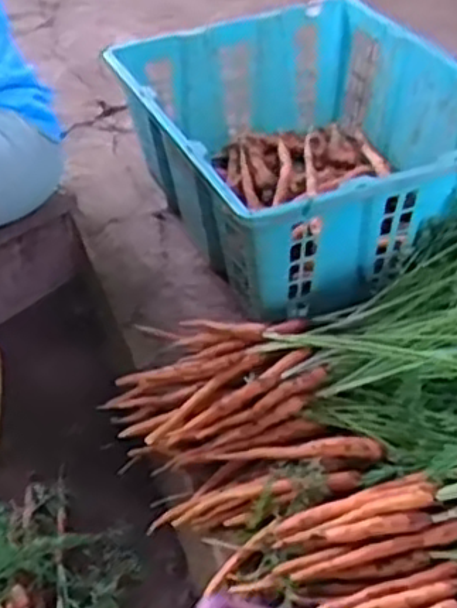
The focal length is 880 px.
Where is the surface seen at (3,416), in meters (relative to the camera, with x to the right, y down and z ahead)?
(-0.298, 0.149, 1.143)

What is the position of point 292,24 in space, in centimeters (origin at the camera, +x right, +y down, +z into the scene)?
(9.9, -43.8, 142.9)

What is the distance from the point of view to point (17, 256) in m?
1.36

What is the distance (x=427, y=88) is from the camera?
123.6cm

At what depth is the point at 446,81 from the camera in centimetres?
120.2

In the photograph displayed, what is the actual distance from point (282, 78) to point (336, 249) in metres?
0.47

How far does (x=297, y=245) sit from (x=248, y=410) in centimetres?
22.2

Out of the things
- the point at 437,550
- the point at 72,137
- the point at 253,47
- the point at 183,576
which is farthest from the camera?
the point at 72,137

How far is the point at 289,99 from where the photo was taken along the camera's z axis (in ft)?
4.81

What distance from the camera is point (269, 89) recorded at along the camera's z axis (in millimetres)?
1403

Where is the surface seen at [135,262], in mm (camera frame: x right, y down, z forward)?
(-130, -57, 1218)

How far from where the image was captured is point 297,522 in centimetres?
81.3

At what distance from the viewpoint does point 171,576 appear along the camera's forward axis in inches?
38.03

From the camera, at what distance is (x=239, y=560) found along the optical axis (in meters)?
0.83

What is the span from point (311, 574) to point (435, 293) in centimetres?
35.2

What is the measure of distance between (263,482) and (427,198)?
407mm

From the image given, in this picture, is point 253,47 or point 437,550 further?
point 253,47

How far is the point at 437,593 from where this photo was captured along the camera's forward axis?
0.75m

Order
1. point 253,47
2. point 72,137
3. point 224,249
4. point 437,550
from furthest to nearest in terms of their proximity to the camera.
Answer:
point 72,137
point 253,47
point 224,249
point 437,550

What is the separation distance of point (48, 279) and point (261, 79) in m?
0.45

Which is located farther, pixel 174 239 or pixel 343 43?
pixel 343 43

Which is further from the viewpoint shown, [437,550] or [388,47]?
[388,47]

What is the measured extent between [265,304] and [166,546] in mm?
307
